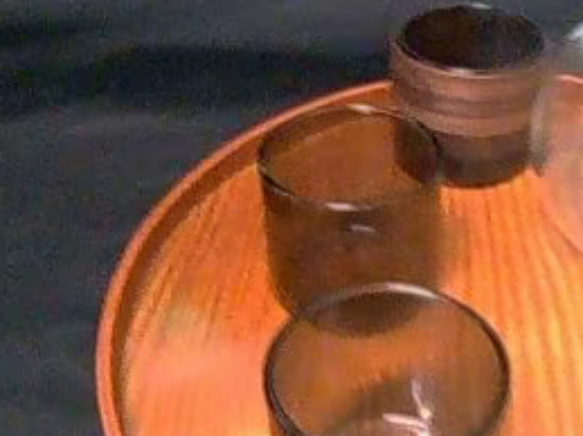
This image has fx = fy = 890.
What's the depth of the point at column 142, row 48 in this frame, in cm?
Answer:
Approx. 53.9 centimeters.
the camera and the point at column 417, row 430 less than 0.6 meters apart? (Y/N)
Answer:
Y.
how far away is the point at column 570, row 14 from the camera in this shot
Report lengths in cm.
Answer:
Approx. 54.6 centimeters.
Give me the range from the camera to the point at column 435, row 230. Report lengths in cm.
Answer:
Approx. 32.3 centimeters.
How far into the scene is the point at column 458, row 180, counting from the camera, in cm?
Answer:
Approx. 39.4 centimeters.
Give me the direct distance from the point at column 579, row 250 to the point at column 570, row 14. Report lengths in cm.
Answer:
Approx. 24.5 centimeters.
